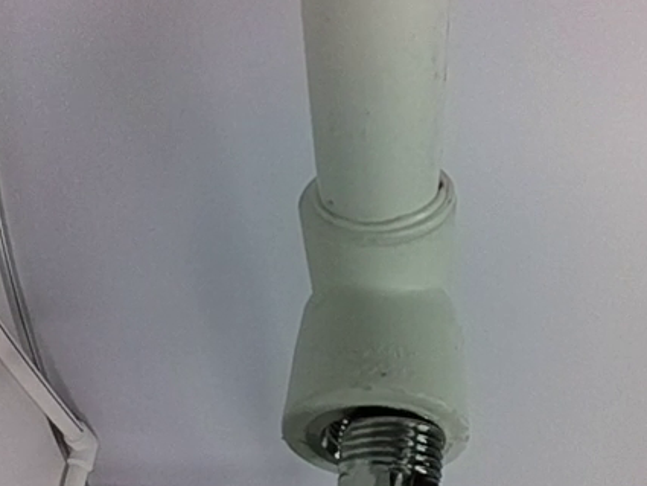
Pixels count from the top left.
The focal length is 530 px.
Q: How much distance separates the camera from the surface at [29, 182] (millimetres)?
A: 506 mm
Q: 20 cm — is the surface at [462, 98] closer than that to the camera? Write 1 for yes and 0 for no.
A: 0
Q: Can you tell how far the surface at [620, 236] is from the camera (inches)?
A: 19.4 in
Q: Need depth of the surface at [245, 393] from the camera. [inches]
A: 22.3 in
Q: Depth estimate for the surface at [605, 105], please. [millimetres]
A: 454 mm
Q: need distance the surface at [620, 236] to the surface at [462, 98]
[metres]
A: 0.225 m
